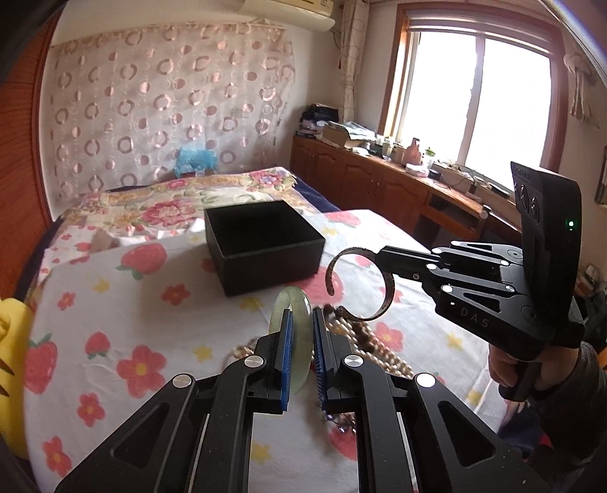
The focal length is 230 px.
Could you estimate how far point [258, 97] is from the camera?
1. 9.3 m 2. 3.0 m 3. 1.7 m 4. 5.3 m
3
Relative to the camera, is point [221, 186] farther off than point [129, 218]?
1. No 2. Yes
2
How do point [271, 296] and point [247, 108] compare, which is closer to the camera?
1. point [271, 296] 2. point [247, 108]
1
Find the distance between point [371, 186] and the camera.
1. 1.1 m 2. 2.3 m 3. 0.7 m 4. 1.6 m
4
From this vantage point, how far off is point [372, 84]?
1. 1.7 m 2. 1.1 m
1
How far off is point [258, 97] from point [129, 218]?
1. 1.6 m 2. 1.0 m
1
